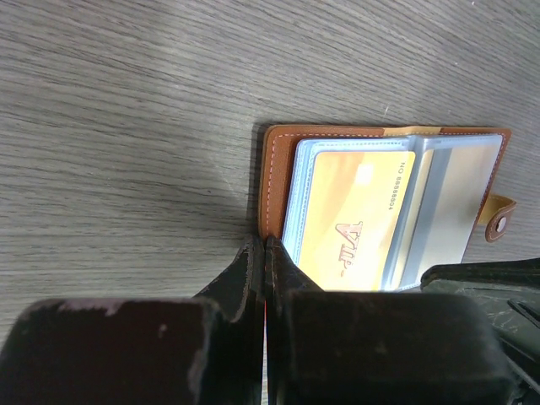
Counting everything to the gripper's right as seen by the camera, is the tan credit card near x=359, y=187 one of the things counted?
yes
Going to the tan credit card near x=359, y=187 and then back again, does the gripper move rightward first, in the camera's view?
yes
